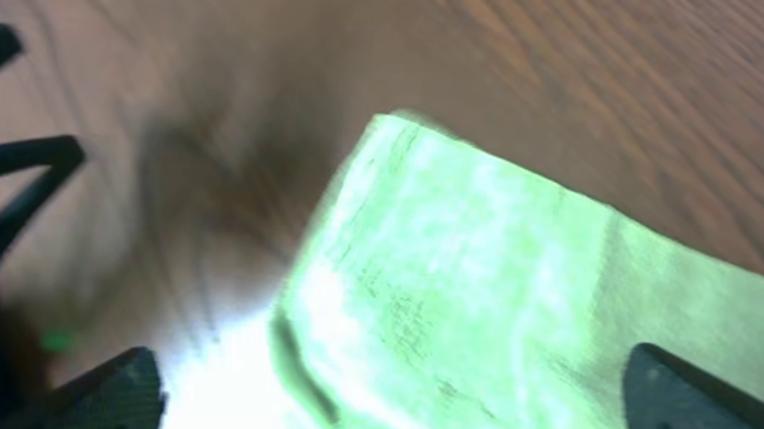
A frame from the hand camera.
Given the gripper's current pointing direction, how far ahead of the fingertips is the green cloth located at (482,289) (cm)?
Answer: About 15.6 centimetres
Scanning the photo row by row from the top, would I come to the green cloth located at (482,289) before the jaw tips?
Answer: Yes
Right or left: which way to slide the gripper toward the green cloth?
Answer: Right
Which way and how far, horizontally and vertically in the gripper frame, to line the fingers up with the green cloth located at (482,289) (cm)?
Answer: Right 5.3 centimetres, then down 8.4 centimetres
